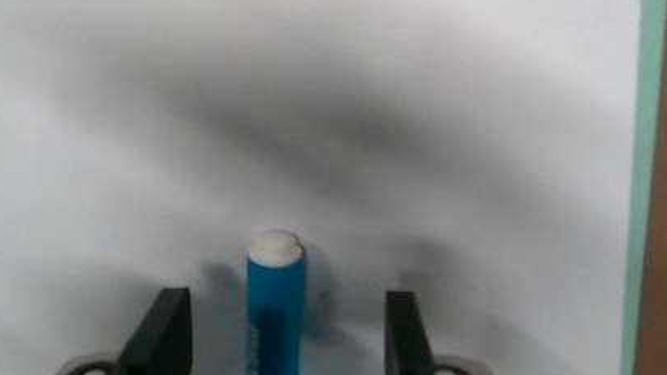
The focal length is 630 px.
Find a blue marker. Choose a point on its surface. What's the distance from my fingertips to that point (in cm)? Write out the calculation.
Where the fingertips would meet: at (291, 327), depth ≈ 16.4 cm
Blue marker: at (276, 253), depth ≈ 17.8 cm
Ahead = object depth - fingertip depth = 17.8 - 16.4 = 1.4 cm
Right of the fingertips ≈ -0.5 cm
Down from the fingertips ≈ -1.6 cm
Straight-line distance = √(ahead² + right² + down²) = √(1.4² + (-0.5)² + (-1.6)²) = 2.2 cm
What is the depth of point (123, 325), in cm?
19.1
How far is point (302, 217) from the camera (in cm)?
18.5
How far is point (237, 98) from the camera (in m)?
0.181
